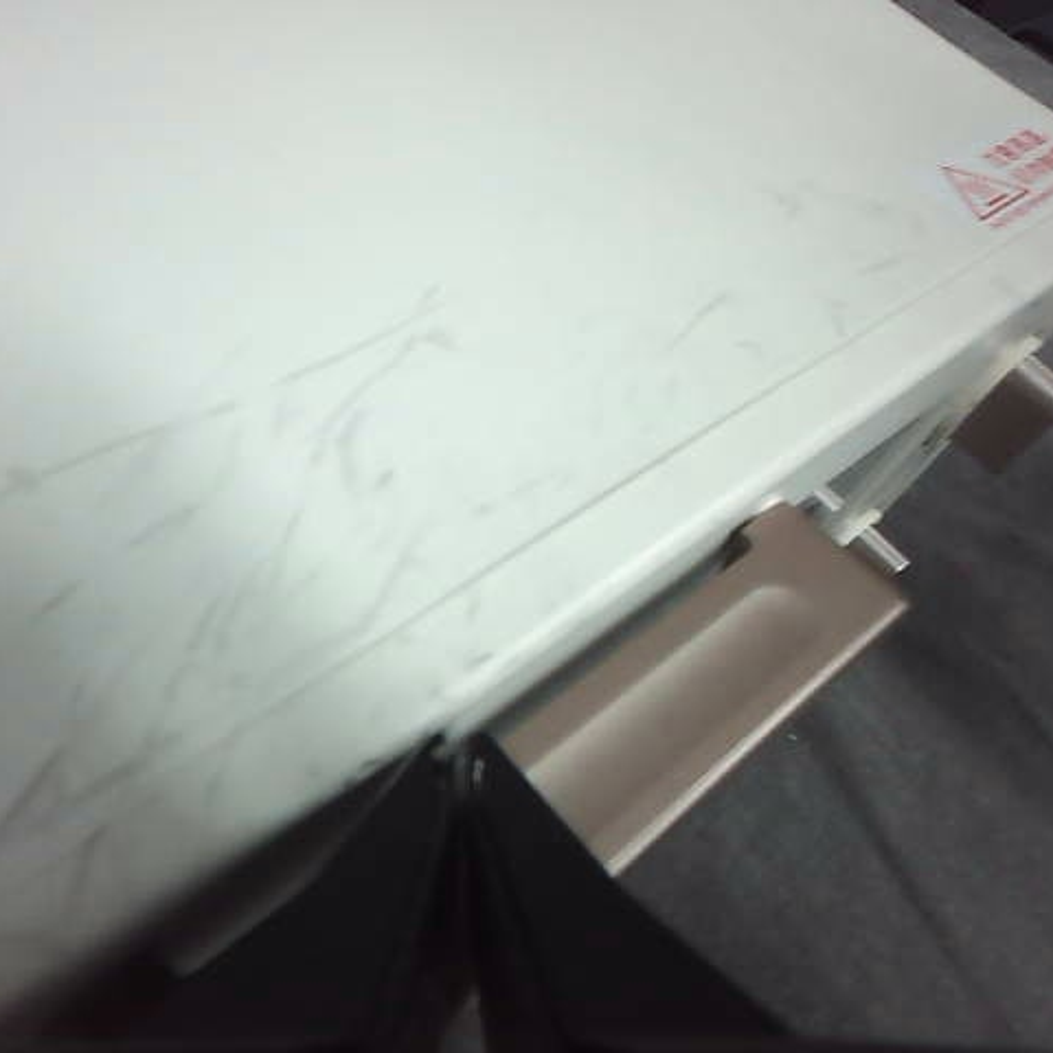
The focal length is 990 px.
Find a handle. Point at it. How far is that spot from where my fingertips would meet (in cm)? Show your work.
Where the fingertips would meet: at (461, 728), depth ≈ 13.3 cm
Handle: at (707, 692), depth ≈ 14.7 cm
Forward = object depth - fingertip depth = 14.7 - 13.3 = 1.4 cm
Right of the fingertips ≈ 3.6 cm
Down from the fingertips ≈ -0.3 cm
Distance = √(forward² + right² + down²) = √(1.4² + 3.6² + (-0.3)²) = 3.9 cm
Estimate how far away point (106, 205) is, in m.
0.159
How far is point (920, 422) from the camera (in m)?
0.238
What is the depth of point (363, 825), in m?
0.095
